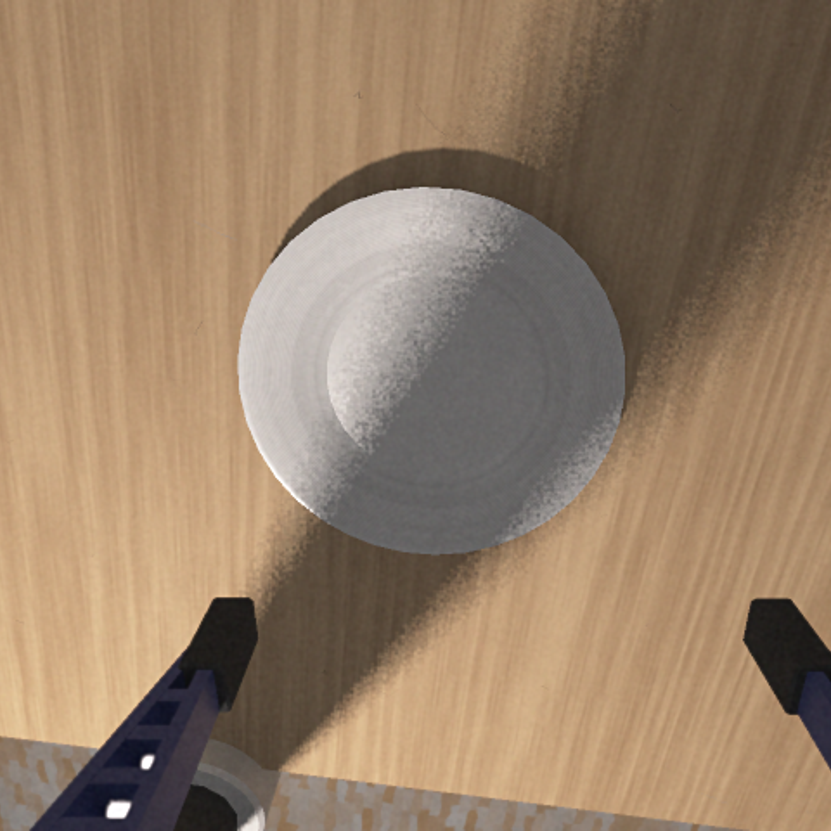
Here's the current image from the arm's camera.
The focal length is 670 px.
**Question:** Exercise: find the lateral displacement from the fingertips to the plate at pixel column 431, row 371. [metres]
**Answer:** left: 0.019

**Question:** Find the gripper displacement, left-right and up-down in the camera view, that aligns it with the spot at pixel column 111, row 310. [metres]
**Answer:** left: 0.170 and up: 0.016

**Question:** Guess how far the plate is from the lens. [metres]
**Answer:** 0.315

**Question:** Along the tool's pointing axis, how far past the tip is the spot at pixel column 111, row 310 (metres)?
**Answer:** 0.200

